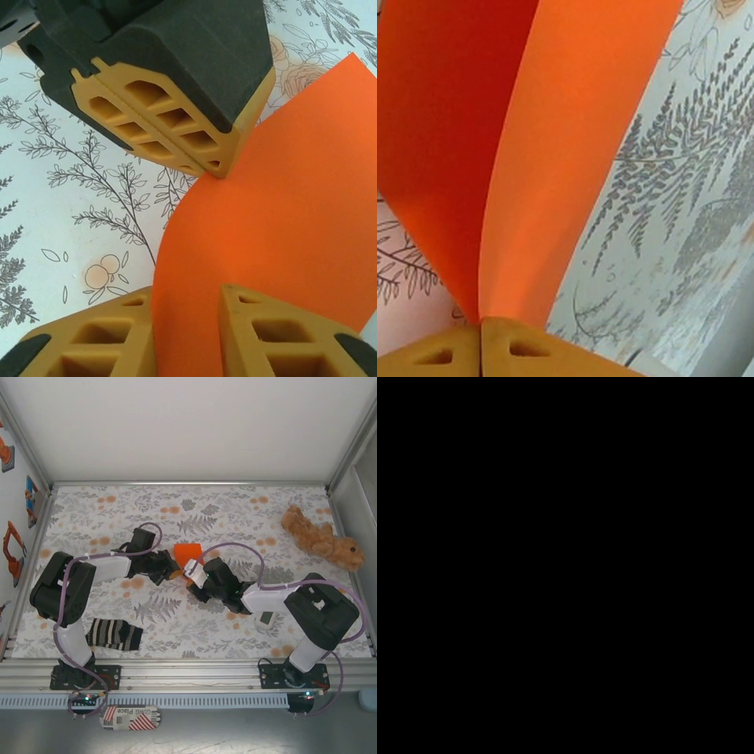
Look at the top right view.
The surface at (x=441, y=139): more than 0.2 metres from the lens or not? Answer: nope
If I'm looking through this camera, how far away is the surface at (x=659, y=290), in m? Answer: Maybe 0.345 metres.
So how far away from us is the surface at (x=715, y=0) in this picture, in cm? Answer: Around 19.0 centimetres.
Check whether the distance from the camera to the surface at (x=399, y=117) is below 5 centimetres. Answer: nope
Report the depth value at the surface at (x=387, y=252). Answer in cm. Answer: Roughly 11.9 centimetres.
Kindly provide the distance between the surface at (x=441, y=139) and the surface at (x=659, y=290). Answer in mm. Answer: Roughly 273 millimetres.
